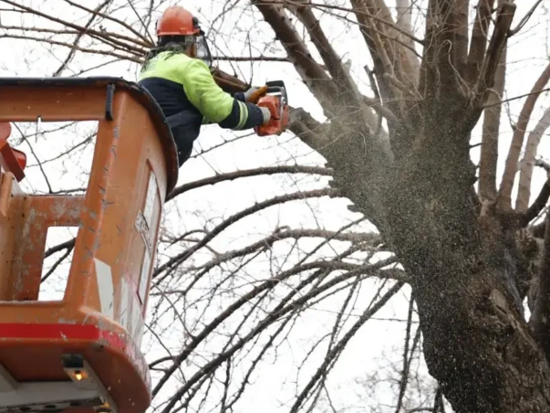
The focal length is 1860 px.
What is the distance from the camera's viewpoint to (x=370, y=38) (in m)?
10.3

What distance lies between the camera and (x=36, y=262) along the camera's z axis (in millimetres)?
7699

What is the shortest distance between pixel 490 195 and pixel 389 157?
0.68 metres

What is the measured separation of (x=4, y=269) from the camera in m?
7.41

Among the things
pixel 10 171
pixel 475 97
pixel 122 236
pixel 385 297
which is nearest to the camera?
pixel 122 236

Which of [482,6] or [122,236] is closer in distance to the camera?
[122,236]

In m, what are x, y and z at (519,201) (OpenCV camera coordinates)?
(1.60, -0.03, 12.19)

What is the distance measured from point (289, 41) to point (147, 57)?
1.15 m

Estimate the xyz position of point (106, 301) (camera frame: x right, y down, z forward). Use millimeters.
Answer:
(-573, 320, 6300)

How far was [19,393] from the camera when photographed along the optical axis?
6716 millimetres

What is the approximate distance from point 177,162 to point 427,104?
2239 millimetres

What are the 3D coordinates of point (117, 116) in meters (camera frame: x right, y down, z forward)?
(-0.57, -0.32, 6.65)

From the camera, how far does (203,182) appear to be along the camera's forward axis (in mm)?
11837

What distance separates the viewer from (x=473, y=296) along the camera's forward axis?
29.9 ft

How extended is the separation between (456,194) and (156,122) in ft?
9.37

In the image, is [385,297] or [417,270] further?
[385,297]

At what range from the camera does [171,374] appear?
11039 millimetres

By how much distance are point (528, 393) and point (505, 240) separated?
1.57 m

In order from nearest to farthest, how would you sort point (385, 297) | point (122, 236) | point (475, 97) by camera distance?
point (122, 236), point (475, 97), point (385, 297)

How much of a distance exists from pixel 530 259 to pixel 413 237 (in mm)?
1265

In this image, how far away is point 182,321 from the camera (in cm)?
1043

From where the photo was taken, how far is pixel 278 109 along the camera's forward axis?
10.1 metres
